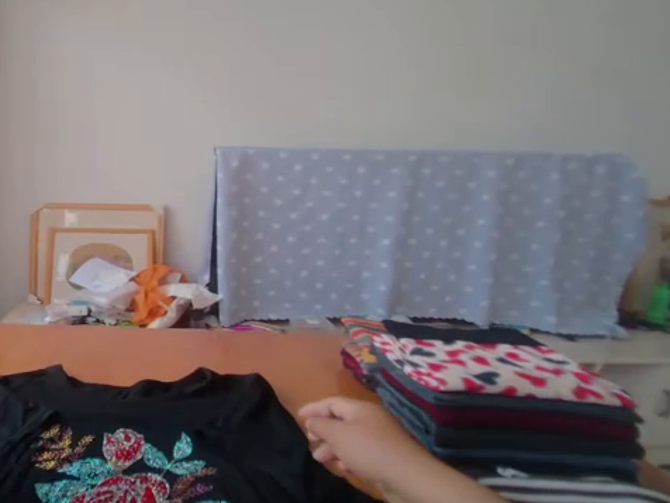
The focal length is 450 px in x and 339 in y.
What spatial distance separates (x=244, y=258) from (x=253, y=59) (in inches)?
38.80

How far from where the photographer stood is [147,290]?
1.327 meters

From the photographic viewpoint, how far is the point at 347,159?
59.33 inches

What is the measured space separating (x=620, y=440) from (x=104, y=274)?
1.297 metres

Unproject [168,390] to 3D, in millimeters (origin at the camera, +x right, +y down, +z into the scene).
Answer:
(-232, 270, 641)

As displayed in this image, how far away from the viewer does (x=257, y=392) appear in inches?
26.13

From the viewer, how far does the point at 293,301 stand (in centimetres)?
159.1

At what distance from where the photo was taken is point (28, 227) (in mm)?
1385

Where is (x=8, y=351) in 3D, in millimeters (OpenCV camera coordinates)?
(-546, 249, 668)

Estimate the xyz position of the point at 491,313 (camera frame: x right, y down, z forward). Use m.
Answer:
(0.468, 0.265, 1.892)

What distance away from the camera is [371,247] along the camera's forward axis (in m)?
1.640

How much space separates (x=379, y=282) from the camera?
1.694 metres

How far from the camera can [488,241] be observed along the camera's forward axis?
1.792 metres

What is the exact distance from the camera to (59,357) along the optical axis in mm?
680
